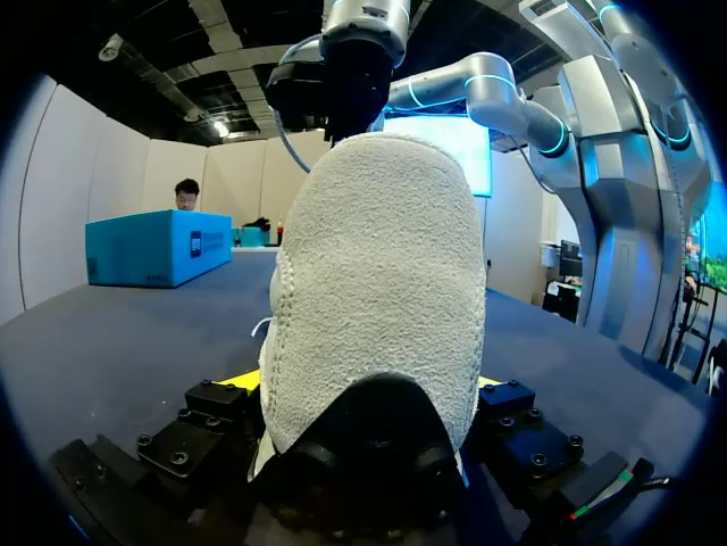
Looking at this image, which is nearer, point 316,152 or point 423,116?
point 423,116

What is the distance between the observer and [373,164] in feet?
0.20

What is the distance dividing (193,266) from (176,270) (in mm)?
74

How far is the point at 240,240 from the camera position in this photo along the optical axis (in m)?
1.75

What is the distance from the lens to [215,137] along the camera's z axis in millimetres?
4010

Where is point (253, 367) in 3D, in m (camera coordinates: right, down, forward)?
(-0.083, 0.068, 0.163)

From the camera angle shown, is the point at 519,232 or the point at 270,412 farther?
the point at 519,232

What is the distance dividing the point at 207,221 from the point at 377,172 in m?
0.56

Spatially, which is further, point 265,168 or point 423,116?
point 265,168

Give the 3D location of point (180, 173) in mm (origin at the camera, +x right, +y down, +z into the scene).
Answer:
(-2006, -1164, 1903)

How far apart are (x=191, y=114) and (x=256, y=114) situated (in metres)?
1.56

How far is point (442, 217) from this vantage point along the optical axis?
0.06 meters

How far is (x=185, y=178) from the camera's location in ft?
6.52

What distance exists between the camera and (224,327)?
0.734 ft

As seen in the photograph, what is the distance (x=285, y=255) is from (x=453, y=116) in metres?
1.96

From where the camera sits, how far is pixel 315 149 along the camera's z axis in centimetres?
212.9

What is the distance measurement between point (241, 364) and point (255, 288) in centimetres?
25.1

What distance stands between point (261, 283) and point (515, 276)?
274.3 cm

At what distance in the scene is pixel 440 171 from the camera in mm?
65

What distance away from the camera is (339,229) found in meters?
0.06

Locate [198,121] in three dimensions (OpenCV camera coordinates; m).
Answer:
(-3.590, -3.465, 3.500)

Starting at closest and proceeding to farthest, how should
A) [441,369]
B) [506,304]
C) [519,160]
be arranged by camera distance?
[441,369] → [506,304] → [519,160]

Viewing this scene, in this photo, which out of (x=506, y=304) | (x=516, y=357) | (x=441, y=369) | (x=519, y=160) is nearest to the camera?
(x=441, y=369)
